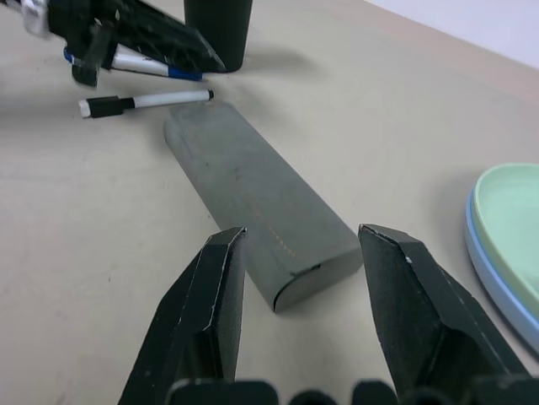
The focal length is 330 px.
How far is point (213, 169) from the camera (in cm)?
20.1
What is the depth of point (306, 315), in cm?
15.6
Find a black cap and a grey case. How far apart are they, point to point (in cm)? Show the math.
Black cap: at (106, 106), depth ≈ 25.2 cm
Grey case: at (253, 207), depth ≈ 17.7 cm
Gap across the image ≈ 13.8 cm
Depth gap = 25.2 - 17.7 = 7.5 cm
Straight-line distance = √(gap across the image² + depth gap²) = √(13.8² + 7.5²) = 15.7 cm
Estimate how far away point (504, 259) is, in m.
0.165
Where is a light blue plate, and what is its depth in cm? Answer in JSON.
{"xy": [484, 269], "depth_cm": 17.2}
